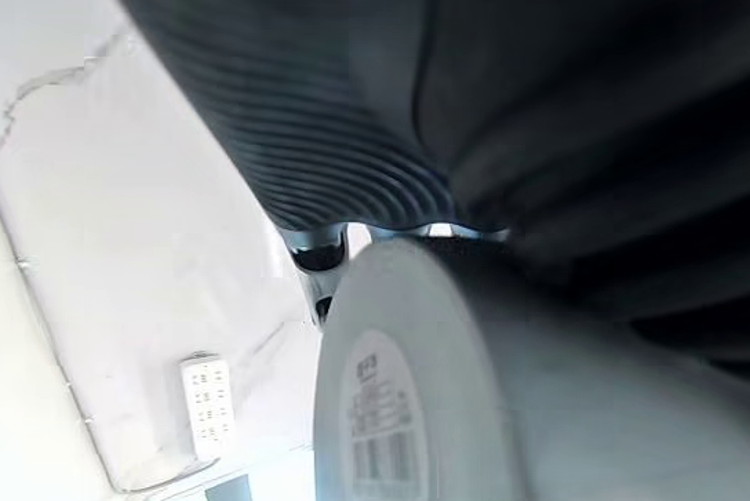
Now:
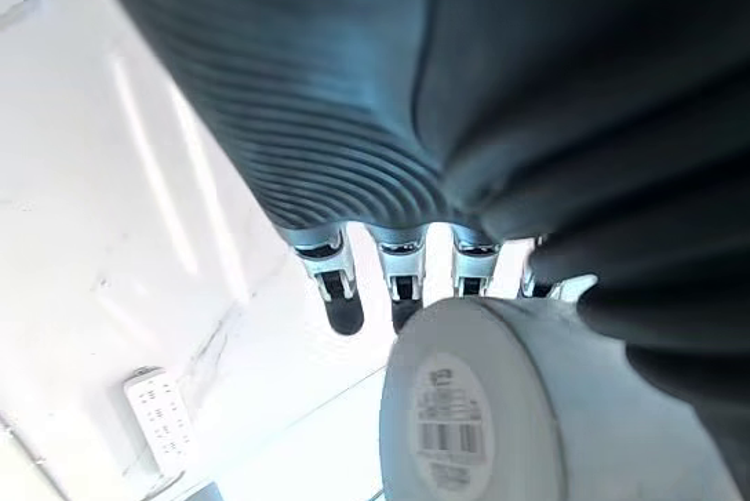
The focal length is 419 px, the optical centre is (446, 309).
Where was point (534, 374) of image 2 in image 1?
moved
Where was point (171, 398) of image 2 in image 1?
[221, 385]
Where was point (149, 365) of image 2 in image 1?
[208, 350]
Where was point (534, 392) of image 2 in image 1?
moved
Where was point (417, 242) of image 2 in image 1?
moved
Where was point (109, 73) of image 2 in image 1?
hidden
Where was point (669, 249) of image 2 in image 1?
on the gripper
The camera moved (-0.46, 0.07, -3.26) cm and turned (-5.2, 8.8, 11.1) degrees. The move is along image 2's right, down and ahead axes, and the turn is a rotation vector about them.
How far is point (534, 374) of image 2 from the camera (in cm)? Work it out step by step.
Match in image 1: it moved, so can't triangulate
Depth: about 8.1 cm
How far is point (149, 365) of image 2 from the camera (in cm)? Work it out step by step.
Match in image 1: (208, 350)
Lens distortion: small
With the camera's turn undone = (208, 350) rotated by (5.2, -8.8, -11.1) degrees = (128, 370)
Shift in x = 128 - 149 = -21 px
Pixels from centre = 128 - 446 = -318 px
Depth = (focal length * move right - pixels from centre * move ahead) / shift = (419 * (-0.46) - (-318) * (-3.26)) / (-21) = (-192.74 - 1036.68) / (-21) = -1229.42 / (-21) = 58.5 cm
